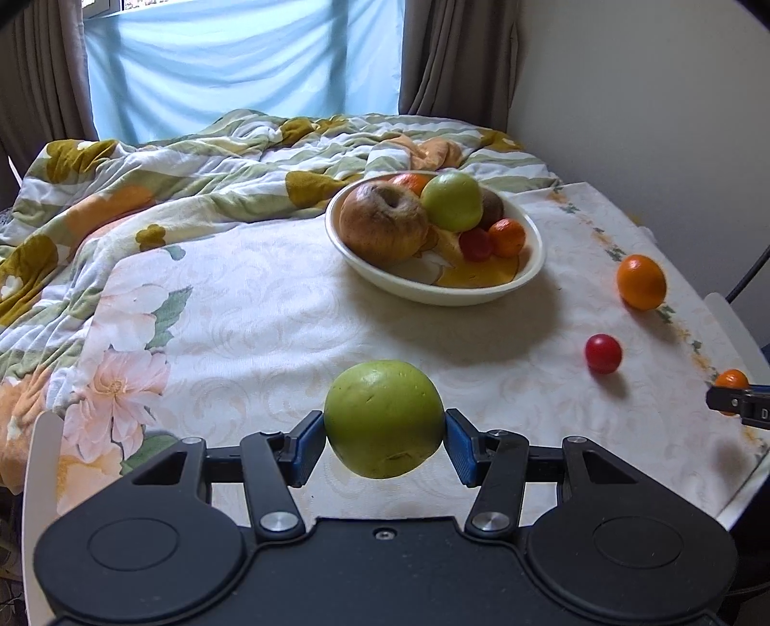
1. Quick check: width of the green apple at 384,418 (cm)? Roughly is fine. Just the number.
4
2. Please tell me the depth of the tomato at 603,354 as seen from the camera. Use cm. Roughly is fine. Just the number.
23
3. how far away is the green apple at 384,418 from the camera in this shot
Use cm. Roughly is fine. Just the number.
12
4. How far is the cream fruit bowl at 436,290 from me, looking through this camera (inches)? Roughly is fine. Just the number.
9
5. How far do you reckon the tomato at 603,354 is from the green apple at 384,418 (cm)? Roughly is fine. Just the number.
20
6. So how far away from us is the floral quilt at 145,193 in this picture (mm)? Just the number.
637
